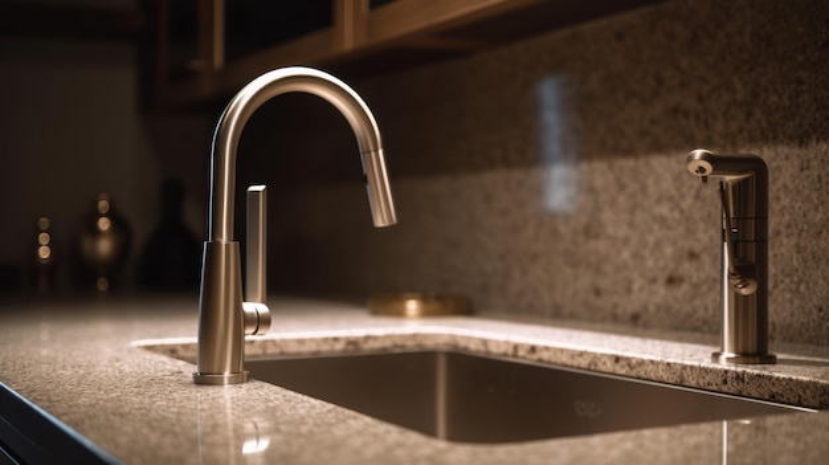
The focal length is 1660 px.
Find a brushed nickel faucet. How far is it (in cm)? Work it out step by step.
Pixel: (225, 249)
Opposite edges: (196, 382), (326, 74)
Size in pixels = √((326 − 196)² + (382 − 74)²) = 334 px
Real size ≈ 35.1 cm
Distance = focal length × real size / size in pixels = 1660 × 35.1 / 334 = 174.4 cm
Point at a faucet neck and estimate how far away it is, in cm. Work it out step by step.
Pixel: (262, 96)
Opposite edges: (211, 156), (375, 122)
Size in pixels = √((375 − 211)² + (156 − 122)²) = 167 px
Real size ≈ 17.8 cm
Distance = focal length × real size / size in pixels = 1660 × 17.8 / 167 = 176.9 cm
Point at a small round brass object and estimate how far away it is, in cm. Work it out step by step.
Pixel: (419, 305)
Opposite edges: (367, 305), (470, 305)
Size in pixels = 470 − 367 = 103 px
Real size ≈ 15.1 cm
Distance = focal length × real size / size in pixels = 1660 × 15.1 / 103 = 243.4 cm
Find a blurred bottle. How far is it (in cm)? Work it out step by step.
Pixel: (171, 245)
Opposite edges: (170, 289), (174, 178)
Size in pixels = √((174 − 170)² + (289 − 178)²) = 111 px
Real size ≈ 21.9 cm
Distance = focal length × real size / size in pixels = 1660 × 21.9 / 111 = 327.5 cm
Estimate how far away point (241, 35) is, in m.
2.74
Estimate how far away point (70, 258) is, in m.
3.32
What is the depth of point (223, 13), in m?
2.84
